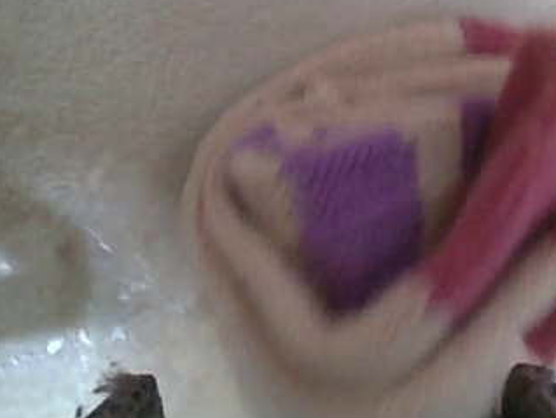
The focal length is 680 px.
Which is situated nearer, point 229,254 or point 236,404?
point 229,254

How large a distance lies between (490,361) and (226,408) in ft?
0.207

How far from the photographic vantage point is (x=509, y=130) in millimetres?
90

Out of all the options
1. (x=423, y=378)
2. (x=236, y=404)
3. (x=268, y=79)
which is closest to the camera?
(x=423, y=378)

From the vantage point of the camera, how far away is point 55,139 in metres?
0.097

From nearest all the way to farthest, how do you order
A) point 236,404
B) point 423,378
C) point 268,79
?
point 423,378, point 268,79, point 236,404

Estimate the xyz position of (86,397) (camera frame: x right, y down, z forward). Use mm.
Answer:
(-32, 31, 117)

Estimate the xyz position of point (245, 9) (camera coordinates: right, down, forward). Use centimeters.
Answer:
(-0.5, -3.0, 10.3)

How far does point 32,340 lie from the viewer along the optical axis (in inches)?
4.26

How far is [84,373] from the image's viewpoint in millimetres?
115

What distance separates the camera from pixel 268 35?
0.349 feet

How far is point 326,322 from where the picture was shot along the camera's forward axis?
3.55 inches

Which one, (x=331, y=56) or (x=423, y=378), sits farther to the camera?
(x=331, y=56)

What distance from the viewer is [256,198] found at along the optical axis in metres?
0.095

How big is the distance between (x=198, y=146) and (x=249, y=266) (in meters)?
0.025

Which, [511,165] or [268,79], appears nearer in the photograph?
[511,165]

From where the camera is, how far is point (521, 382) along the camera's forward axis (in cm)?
8.5

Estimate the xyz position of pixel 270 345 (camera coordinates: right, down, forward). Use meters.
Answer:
(-0.001, 0.018, 0.092)

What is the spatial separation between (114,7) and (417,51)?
0.172 feet

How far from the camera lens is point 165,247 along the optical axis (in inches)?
4.45

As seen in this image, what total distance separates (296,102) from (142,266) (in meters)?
0.036

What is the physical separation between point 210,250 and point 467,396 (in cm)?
3.9

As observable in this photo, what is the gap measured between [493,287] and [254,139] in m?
0.039
